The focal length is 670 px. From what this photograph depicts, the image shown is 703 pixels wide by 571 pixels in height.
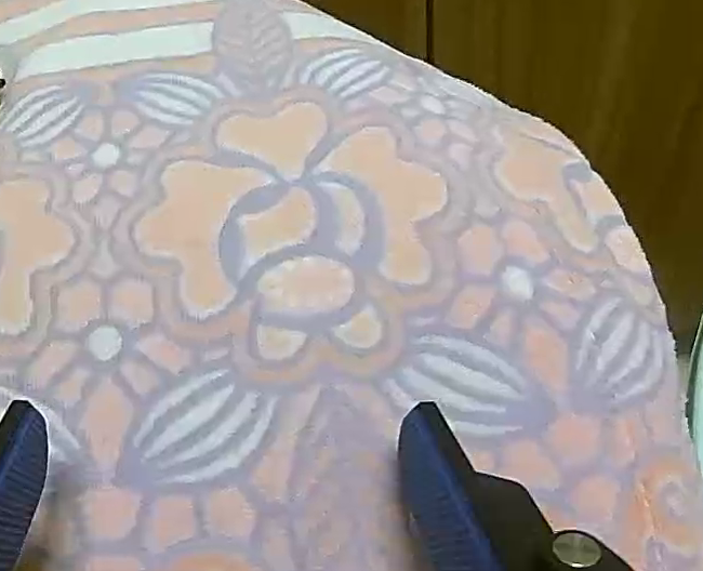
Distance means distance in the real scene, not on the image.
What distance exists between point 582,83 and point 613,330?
0.38 metres

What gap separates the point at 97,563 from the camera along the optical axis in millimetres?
117

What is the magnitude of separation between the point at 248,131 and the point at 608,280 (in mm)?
109

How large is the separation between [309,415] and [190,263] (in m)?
0.05

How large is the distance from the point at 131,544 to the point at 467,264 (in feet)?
0.33

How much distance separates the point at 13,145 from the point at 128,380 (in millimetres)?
96

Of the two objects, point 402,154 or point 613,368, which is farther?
point 402,154

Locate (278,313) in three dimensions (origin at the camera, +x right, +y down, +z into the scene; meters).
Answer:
(-0.017, 0.006, 0.153)

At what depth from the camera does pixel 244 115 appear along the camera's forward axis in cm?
19.3

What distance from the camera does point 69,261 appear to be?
16.0 cm

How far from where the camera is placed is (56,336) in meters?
0.15

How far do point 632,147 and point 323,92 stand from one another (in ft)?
1.43

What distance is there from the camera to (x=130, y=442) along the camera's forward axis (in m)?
0.13

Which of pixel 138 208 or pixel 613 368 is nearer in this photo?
pixel 613 368

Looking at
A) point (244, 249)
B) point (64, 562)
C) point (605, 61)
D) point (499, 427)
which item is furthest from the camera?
point (605, 61)

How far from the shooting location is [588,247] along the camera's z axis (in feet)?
0.55

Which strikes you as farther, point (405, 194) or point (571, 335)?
point (405, 194)

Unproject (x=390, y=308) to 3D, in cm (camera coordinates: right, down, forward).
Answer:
(0.9, 0.5, 15.4)

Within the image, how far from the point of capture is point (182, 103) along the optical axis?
0.20 meters

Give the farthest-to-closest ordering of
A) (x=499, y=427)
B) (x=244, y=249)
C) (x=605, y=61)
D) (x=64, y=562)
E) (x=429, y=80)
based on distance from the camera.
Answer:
(x=605, y=61) > (x=429, y=80) > (x=244, y=249) > (x=499, y=427) > (x=64, y=562)

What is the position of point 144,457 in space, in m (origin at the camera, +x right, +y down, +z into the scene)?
(-0.042, 0.036, 0.131)

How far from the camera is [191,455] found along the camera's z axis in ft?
0.43

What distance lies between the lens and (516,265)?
0.529ft
